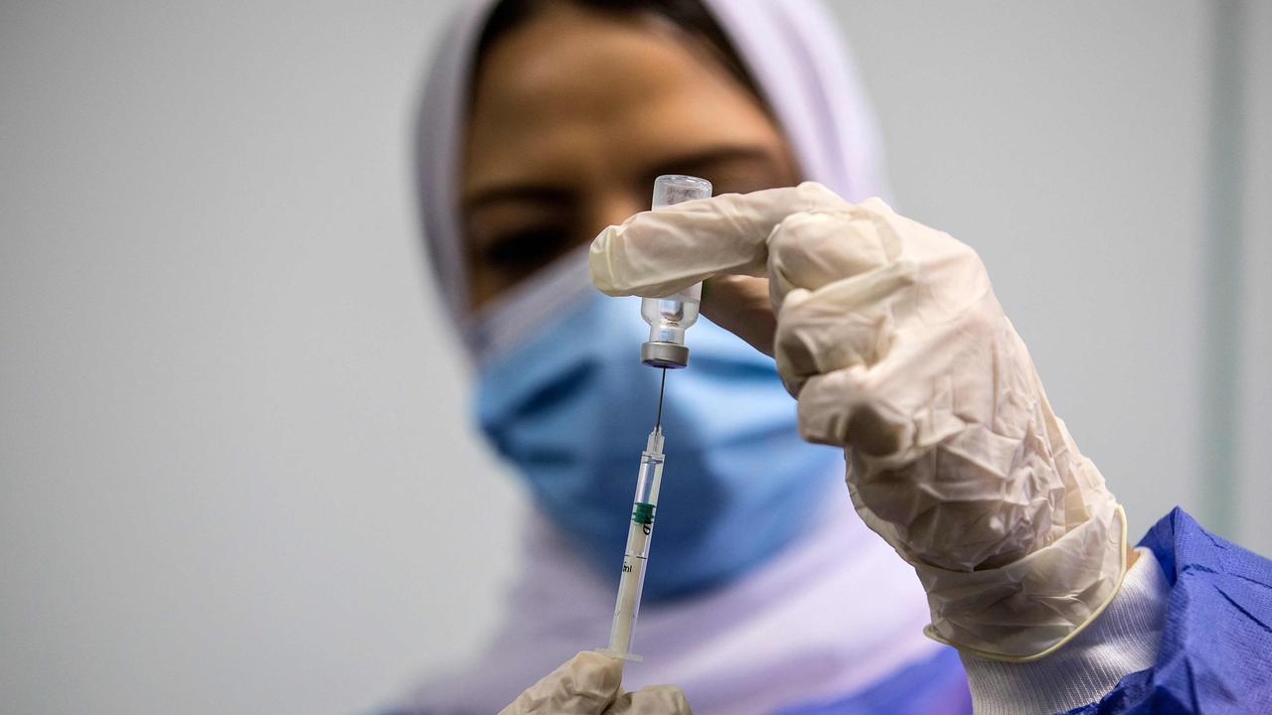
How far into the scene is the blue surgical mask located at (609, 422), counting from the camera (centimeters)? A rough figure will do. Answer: 36 centimeters.
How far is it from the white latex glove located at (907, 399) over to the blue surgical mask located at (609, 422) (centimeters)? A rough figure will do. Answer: 17 centimeters.
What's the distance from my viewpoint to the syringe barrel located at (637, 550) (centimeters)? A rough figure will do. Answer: 26 centimeters.
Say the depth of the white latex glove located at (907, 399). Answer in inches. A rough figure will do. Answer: 8 inches.
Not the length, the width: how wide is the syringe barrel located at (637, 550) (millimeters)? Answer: 5 millimeters.
